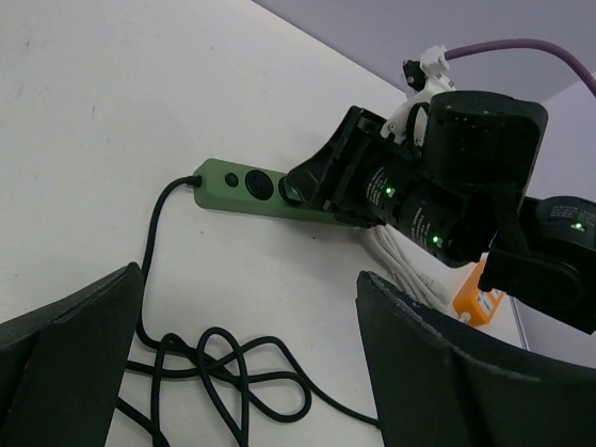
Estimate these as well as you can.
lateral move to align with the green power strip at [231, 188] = Left: 3 centimeters.
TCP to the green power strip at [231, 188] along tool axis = 23 centimeters.
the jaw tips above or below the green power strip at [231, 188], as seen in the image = Below.
